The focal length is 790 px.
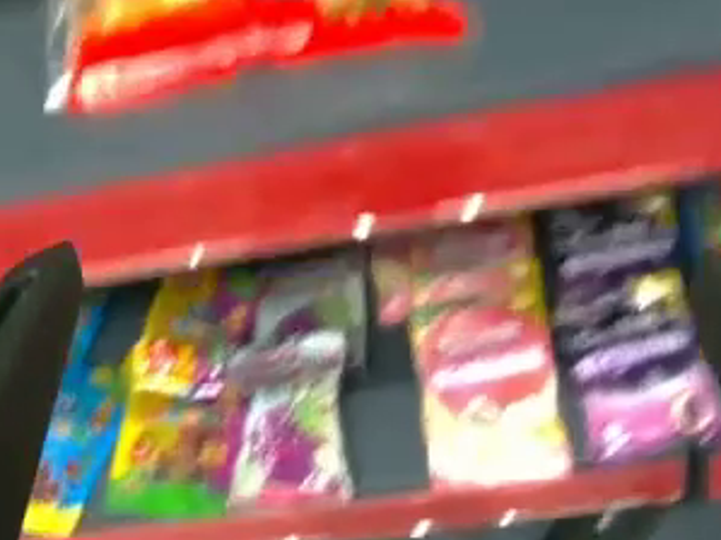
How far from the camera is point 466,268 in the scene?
28.88 inches

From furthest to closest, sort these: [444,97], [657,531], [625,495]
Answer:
[657,531] → [625,495] → [444,97]

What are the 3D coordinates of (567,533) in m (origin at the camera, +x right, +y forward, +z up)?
(0.251, 0.950, -0.323)

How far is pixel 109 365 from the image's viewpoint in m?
0.767

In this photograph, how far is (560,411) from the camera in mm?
654

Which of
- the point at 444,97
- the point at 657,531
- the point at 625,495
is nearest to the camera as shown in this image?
the point at 444,97

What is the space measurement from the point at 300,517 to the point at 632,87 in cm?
46.7

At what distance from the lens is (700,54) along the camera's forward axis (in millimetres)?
307

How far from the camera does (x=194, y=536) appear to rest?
26.41 inches

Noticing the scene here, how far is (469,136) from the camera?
12.87 inches

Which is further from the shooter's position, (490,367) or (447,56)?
(490,367)

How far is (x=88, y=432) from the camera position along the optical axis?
2.348 feet

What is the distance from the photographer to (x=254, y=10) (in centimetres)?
34.8

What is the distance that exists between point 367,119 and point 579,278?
0.447m

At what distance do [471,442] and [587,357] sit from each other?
0.124 m

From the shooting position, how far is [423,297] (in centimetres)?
71.3

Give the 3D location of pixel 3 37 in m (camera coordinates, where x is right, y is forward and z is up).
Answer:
(-0.195, 0.427, 0.127)

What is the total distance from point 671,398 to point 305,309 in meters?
0.334

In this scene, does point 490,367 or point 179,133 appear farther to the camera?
point 490,367

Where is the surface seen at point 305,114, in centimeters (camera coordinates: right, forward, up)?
(-2.4, 33.3, 6.5)

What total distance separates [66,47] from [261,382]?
0.386m

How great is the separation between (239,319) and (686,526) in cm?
62.5

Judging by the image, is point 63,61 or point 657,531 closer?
point 63,61
